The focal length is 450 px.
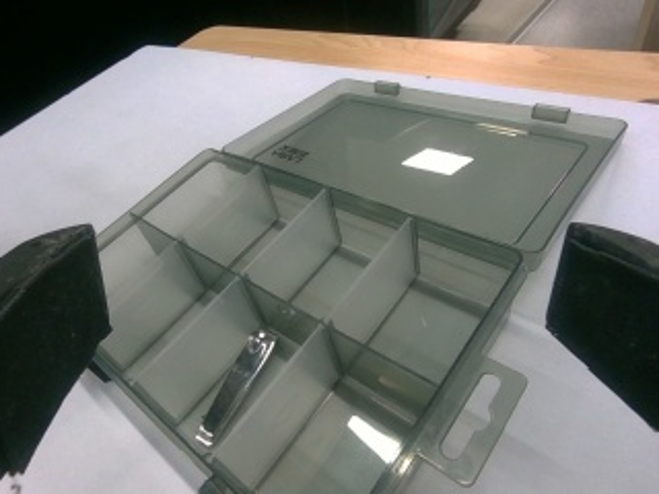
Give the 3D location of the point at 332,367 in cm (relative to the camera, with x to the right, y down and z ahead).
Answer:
(0.1, 5.0, 18.8)

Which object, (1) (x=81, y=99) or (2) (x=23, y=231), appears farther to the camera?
(1) (x=81, y=99)

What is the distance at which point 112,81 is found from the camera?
1.651 feet

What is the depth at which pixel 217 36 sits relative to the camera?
1.930 ft

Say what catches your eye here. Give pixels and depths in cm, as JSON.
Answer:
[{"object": "metal nail clipper", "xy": [237, 390], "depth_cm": 19.8}]

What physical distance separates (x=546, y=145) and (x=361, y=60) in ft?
0.781

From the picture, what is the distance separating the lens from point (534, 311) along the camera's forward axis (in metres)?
0.206

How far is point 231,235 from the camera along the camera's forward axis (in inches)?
9.88

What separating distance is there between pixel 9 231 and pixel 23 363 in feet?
1.153

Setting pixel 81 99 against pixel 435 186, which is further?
pixel 81 99

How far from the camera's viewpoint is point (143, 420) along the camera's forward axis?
0.203m

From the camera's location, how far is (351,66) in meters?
0.449

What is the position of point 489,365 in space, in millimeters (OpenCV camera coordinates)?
(54, 41, 158)

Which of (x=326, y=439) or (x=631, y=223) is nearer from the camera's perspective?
(x=326, y=439)

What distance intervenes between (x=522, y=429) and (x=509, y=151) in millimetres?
168

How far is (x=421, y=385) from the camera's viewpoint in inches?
6.06

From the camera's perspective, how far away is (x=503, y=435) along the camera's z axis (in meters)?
0.173

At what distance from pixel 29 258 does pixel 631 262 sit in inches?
3.66
